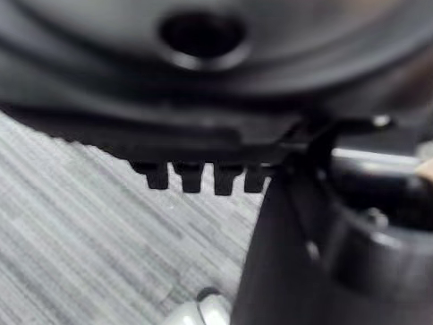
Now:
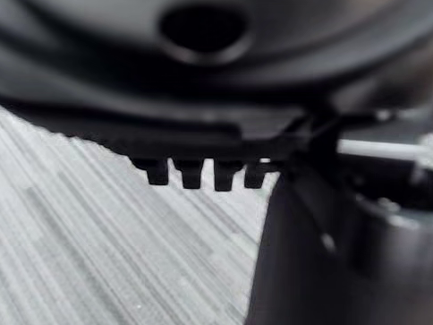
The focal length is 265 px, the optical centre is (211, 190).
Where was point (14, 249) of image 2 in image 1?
[48, 173]
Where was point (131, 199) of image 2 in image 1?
hidden
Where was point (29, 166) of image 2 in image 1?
hidden
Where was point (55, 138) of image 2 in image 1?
hidden
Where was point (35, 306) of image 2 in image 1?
[83, 216]
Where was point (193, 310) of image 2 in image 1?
[217, 204]
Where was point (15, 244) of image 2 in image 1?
[47, 169]
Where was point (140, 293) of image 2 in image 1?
[170, 196]
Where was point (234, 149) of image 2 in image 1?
on the gripper
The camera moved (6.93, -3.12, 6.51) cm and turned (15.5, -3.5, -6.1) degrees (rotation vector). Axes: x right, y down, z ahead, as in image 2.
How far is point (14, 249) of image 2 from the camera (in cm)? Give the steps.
Same point in image 1: (48, 173)
Lens distortion: small
Corrected for the turn = (48, 173) rotated by (-15.5, 3.5, 6.1) degrees = (67, 229)
Disparity in x = 67 - 14 = 53 px
Pixels from centre = 67 - 211 = -144 px
Depth = (focal length × move right - pixels from centre × move ahead) / disparity = (265 × 6.93 - (-144) × 6.51) / 53 = (1836.45 - (-937.44)) / 53 = 2773.89 / 53 = 52.3 cm
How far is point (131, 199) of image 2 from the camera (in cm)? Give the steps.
Same point in image 1: hidden, so can't triangulate
Depth ≈ 61.4 cm
